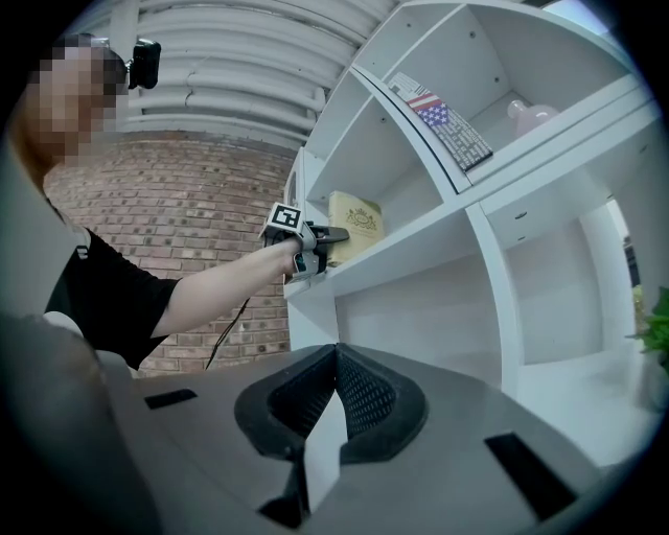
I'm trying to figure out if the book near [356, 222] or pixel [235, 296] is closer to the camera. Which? pixel [235, 296]
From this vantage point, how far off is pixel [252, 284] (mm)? 265
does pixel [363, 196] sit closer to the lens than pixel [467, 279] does Nope.
